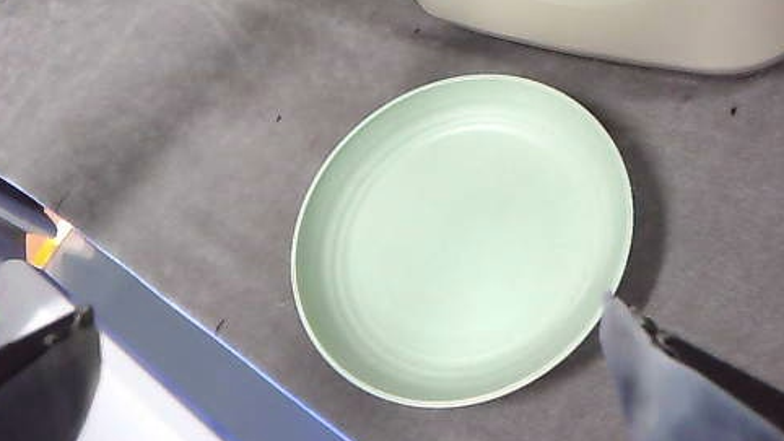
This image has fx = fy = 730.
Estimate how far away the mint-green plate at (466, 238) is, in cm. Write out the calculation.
Actual size ≈ 19.6 cm
Opposite edges: (373, 394), (549, 86)
Apparent size = sqrt((549 - 373)^2 + (394 - 86)^2) = 355 px
Distance = focal length * actual size / apparent size = 730 * 19.6 / 355 = 40.3 cm
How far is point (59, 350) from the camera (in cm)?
11.1
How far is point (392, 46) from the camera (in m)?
0.52
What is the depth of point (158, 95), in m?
0.62
